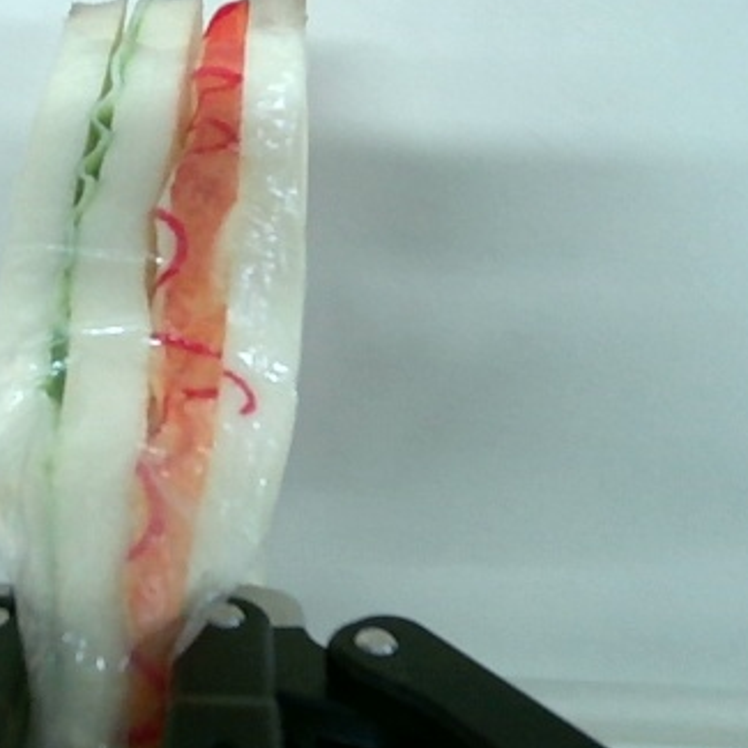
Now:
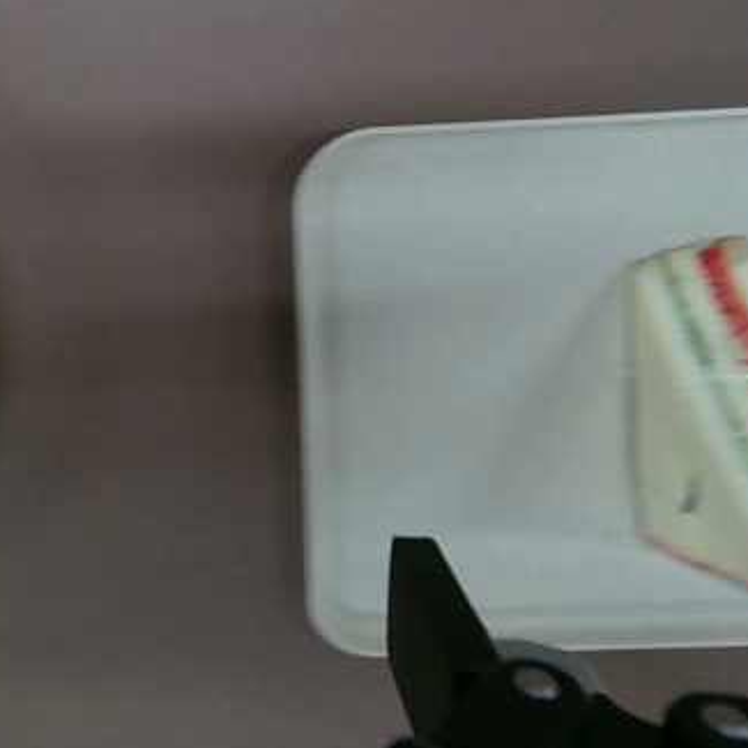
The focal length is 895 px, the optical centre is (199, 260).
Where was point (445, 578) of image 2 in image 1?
on the gripper
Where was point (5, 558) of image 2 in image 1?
out of view
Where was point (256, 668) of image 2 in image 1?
out of view
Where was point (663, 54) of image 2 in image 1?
out of view
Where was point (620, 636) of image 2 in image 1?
hidden
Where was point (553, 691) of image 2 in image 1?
on the gripper
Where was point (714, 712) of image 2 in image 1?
on the gripper
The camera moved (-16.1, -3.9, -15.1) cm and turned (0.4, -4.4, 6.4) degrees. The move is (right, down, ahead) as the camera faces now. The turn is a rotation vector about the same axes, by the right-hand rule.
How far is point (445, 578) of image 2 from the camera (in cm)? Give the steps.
Match in image 1: it moves with the camera, so can't triangulate
Depth by eye ≈ 12.9 cm
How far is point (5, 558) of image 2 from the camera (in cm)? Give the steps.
Match in image 1: out of view, so can't triangulate
Depth by eye ≈ 45.1 cm
